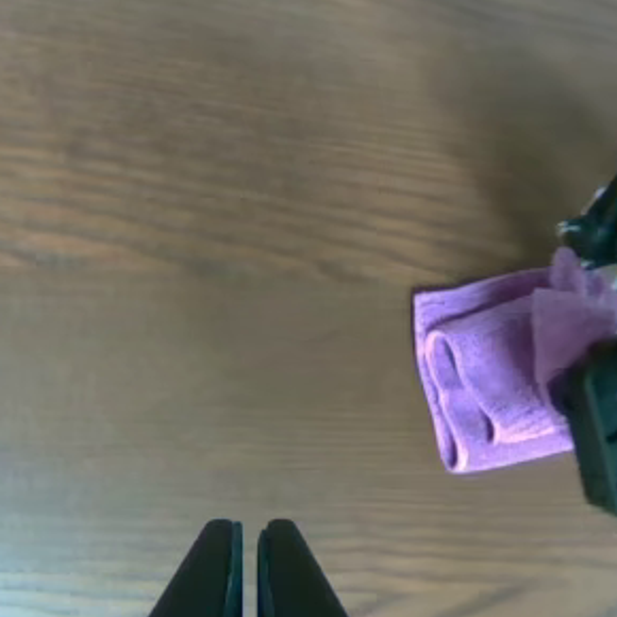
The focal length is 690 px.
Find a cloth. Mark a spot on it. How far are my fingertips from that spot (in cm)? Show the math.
Where the fingertips would meet: at (239, 554), depth ~ 9.5 cm
Cloth: at (507, 328), depth ~ 41.3 cm
Forward = object depth - fingertip depth = 41.3 - 9.5 = 31.8 cm
Right of the fingertips ~ 15.7 cm
Down from the fingertips ~ -2.3 cm
Total distance = sqrt(forward**2 + right**2 + down**2) = sqrt(31.8**2 + 15.7**2 + (-2.3)**2) = 35.5 cm
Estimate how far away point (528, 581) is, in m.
0.409
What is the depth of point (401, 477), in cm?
40.3
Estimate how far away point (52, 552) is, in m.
0.351
